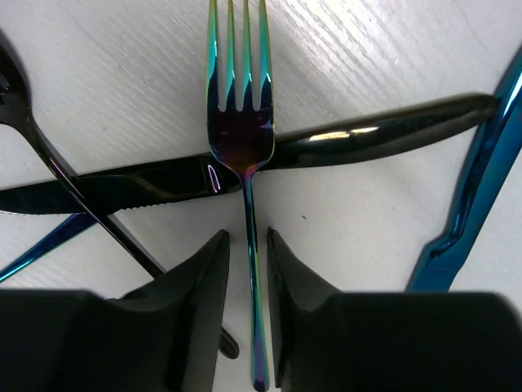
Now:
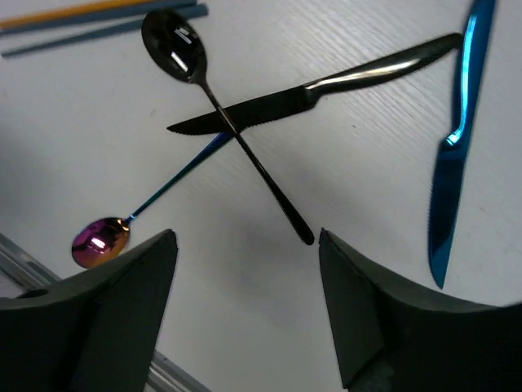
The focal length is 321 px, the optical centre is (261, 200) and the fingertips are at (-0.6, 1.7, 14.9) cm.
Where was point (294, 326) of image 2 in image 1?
out of view
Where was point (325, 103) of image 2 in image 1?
[260, 182]
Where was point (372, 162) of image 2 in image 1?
[325, 266]
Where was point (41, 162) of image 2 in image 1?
out of view
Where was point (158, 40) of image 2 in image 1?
out of view
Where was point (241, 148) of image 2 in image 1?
[115, 240]
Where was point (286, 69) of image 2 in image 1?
[191, 116]
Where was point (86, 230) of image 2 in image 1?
out of view
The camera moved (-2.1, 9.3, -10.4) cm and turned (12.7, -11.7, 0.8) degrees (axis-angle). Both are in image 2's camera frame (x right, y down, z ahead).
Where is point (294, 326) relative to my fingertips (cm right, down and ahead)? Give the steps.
In image 1: out of view, so can't triangulate
Depth ~ 28.9 cm
Right of the camera = (x - centre x) * depth / focal length = (294 - 261) * 28.9 / 321 = 3.0 cm
Down from the camera = (y - centre y) * depth / focal length = (326 - 200) * 28.9 / 321 = 11.3 cm
From the fingertips = (right, down, depth) - fingertips = (3.0, 11.3, 28.9) - (-0.6, 1.7, 14.9) = (3.6, 9.6, 14.0) cm
Is that point where the fingertips would close? no
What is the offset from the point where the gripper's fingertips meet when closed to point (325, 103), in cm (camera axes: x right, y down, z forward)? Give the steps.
In image 1: (260, 182)
Lens distortion: small
Corrected for the turn = (260, 182) rotated by (-12.7, 11.7, -0.8) degrees = (327, 254)
Parallax in y = 254 - 103 = 151 px
Pixels from centre = 254 - 200 = 54 px
Depth = (focal length * move down - pixels from centre * move ahead) / parallax = (321 * 9.3 - 54 * (-10.4)) / 151 = (2985.3 - (-561.6)) / 151 = 3546.9 / 151 = 23.5 cm
Right of the camera ~ 4.8 cm
Down from the camera ~ -7.2 cm
From the fingertips = (right, down, depth) - fingertips = (4.8, -7.2, 23.5) - (-0.6, 1.7, 14.9) = (5.4, -8.9, 8.6) cm
Is that point where the fingertips would close? no
